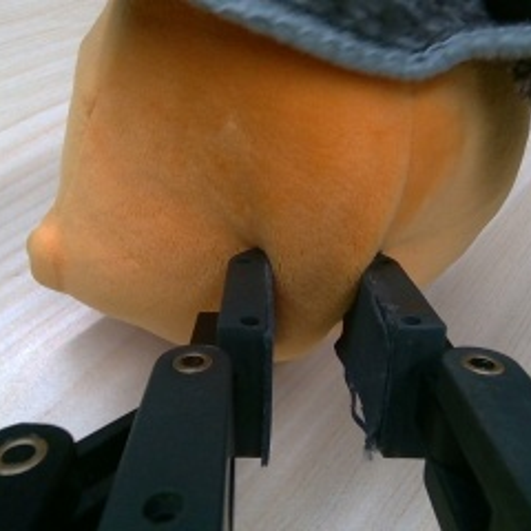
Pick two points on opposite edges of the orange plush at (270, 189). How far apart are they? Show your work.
Actual size ≈ 9.8 cm
Opposite edges: (65, 148), (480, 231)
Apparent size = sqrt((480 - 65)^2 + (231 - 148)^2) = 423 px
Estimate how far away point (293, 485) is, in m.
0.140
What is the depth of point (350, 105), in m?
0.088
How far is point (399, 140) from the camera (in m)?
0.091
